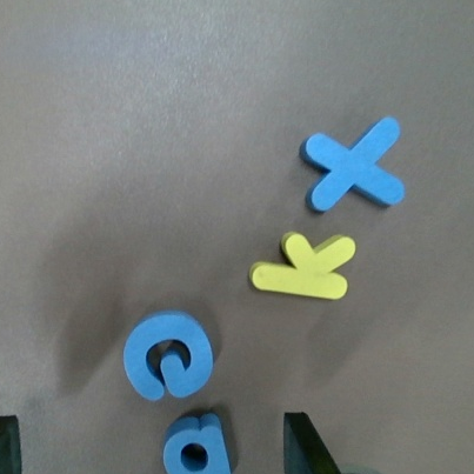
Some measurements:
From which side should air be blown at the blue plus to move it toward the photo's middle, right or left? Return JSON.
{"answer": "right"}
After a quarter turn to the left, which edge would the blue plus be closer to, the top or bottom? Return JSON.
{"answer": "top"}
